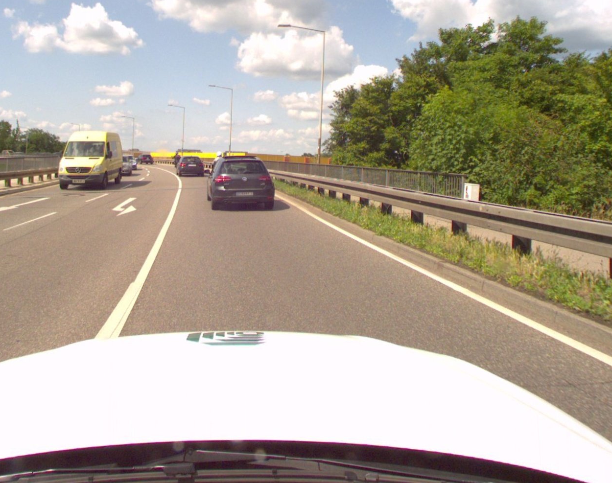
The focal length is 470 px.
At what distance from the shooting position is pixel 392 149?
24553mm

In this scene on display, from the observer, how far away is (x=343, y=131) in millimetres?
26844

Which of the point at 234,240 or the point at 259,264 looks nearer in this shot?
the point at 259,264

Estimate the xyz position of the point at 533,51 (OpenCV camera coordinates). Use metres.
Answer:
(11.28, -9.62, 25.24)

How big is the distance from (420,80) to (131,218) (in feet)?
52.6

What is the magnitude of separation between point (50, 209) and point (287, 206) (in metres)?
6.70

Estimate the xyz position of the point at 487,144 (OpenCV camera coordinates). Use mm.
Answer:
(4648, -2600, 13388)

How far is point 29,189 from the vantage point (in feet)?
60.5

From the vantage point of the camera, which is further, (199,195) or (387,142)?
(387,142)

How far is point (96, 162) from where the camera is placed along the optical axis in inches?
747

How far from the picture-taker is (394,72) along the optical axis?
925 inches

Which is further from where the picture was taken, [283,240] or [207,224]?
[207,224]

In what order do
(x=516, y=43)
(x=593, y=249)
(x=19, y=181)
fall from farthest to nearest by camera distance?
(x=516, y=43) → (x=19, y=181) → (x=593, y=249)

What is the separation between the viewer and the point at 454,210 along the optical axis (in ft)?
23.9

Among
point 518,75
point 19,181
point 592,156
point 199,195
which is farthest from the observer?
point 518,75

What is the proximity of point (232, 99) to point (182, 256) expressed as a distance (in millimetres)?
45083

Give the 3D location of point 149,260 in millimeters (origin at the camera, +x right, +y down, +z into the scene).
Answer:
(-2318, 290, 6813)

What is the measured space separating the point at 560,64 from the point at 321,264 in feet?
76.8

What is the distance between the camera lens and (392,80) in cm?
2367

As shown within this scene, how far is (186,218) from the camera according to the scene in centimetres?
1103

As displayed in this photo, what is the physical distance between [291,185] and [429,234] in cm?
1185

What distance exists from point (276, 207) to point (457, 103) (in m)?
5.82

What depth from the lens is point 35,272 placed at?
582cm
